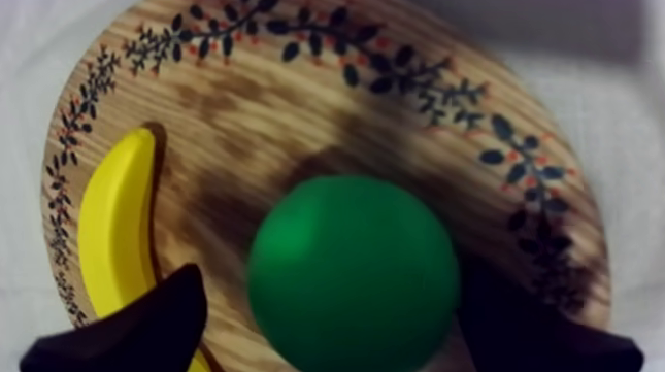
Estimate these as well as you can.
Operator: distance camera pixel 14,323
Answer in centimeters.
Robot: 28.7 centimeters
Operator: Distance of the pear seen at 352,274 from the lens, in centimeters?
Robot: 9.8 centimeters
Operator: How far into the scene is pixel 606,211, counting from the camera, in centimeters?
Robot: 11.7 centimeters
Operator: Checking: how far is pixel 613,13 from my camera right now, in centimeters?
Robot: 10.0 centimeters
